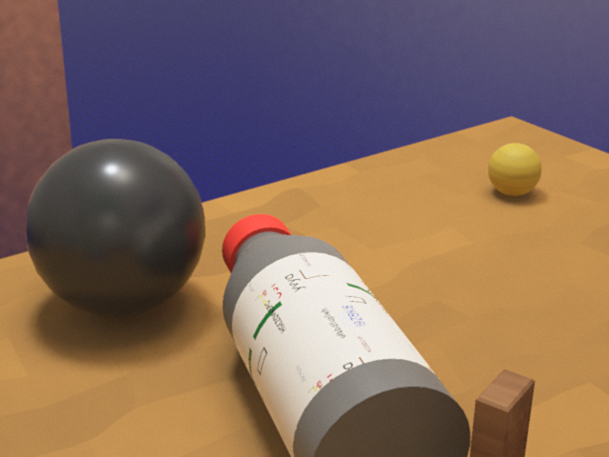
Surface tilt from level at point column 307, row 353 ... 36°
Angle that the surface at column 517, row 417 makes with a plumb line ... 0°
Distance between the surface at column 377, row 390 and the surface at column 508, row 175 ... 26 cm
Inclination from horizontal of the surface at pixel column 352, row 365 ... 15°
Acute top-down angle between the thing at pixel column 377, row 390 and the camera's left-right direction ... 71°
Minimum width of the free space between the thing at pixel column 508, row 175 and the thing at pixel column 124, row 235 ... 17 cm
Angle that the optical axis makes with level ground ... 26°
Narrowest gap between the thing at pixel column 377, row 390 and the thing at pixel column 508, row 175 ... 15 cm
